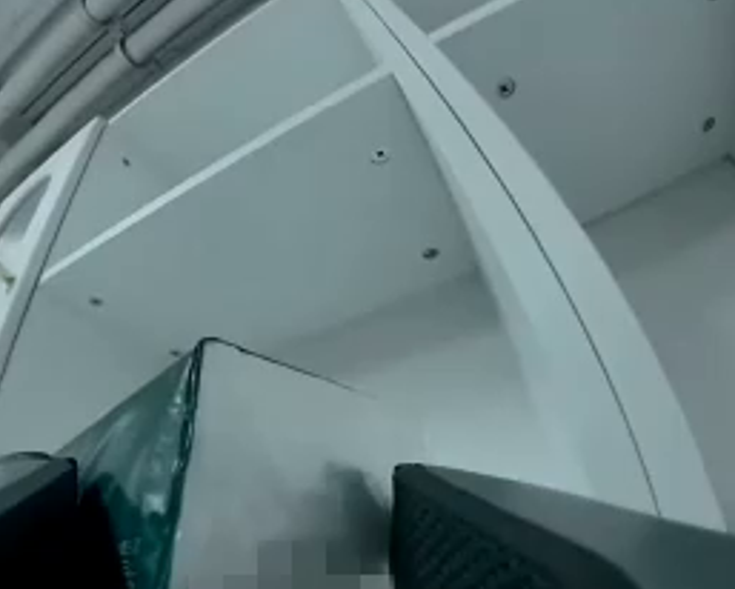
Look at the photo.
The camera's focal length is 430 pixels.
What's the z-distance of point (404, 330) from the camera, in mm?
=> 464
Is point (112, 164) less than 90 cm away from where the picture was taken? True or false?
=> true
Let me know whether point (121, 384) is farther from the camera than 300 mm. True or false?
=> true
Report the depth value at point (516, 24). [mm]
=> 277
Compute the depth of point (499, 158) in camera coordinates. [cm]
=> 20.0
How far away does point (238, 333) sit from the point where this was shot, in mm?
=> 491
